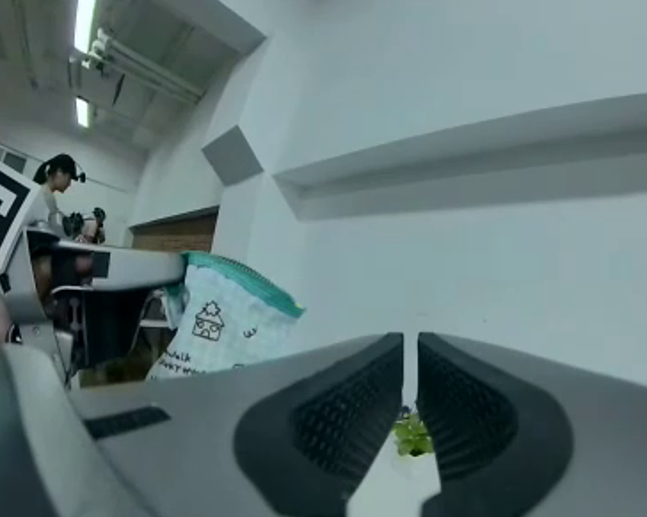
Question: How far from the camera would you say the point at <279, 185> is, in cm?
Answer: 108.5

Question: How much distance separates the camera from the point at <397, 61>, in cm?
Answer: 65.9

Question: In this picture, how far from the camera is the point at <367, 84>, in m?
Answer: 0.737

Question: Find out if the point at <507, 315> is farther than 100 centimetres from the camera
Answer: No.

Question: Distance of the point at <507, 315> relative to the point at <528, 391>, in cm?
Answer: 60.4

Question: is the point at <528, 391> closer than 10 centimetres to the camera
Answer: Yes.

